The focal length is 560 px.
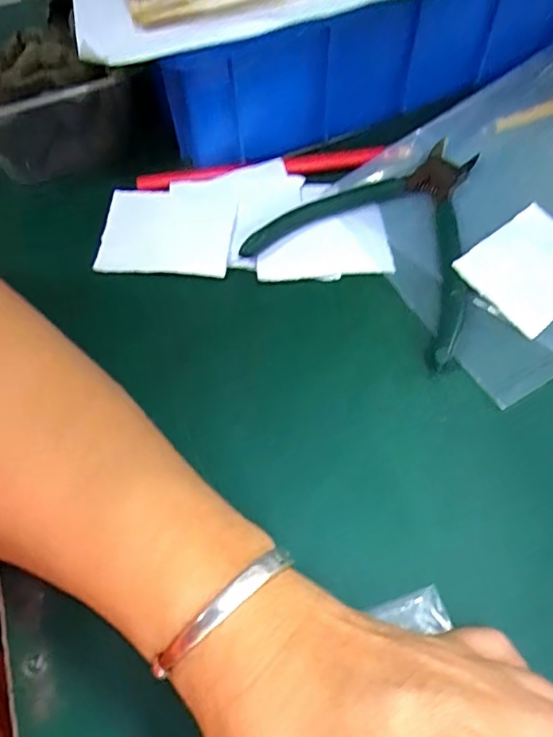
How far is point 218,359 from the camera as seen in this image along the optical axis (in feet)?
0.976

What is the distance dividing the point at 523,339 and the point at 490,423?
4.9cm

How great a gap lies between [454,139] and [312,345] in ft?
0.528

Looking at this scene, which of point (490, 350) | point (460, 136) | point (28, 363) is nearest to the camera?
point (28, 363)

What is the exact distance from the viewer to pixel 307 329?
285mm

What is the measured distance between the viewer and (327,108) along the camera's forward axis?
32.1 centimetres

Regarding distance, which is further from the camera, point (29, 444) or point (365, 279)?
point (365, 279)

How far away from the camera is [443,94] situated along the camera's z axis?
347mm

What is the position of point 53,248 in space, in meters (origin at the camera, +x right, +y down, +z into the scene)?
(-0.186, -0.100, 0.466)

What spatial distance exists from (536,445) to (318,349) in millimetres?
109

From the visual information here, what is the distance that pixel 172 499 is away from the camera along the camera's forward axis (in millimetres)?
182

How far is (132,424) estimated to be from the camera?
0.205m

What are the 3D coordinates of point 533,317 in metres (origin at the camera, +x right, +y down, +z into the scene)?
(0.127, -0.025, 0.275)

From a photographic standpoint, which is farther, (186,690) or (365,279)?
(365,279)

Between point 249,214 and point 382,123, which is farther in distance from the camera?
point 382,123

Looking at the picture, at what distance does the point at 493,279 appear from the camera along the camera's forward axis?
28.1cm

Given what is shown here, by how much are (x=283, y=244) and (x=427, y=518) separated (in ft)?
0.515

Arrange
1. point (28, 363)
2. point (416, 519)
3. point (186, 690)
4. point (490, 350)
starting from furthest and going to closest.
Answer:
point (490, 350), point (416, 519), point (28, 363), point (186, 690)

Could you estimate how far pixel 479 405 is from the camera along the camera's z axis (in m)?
0.256

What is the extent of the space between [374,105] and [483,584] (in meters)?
0.269

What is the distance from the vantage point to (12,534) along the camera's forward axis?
0.598 ft

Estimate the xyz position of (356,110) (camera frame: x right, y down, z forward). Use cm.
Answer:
(4.7, -15.3, 33.2)

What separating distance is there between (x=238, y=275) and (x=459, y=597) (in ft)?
0.607
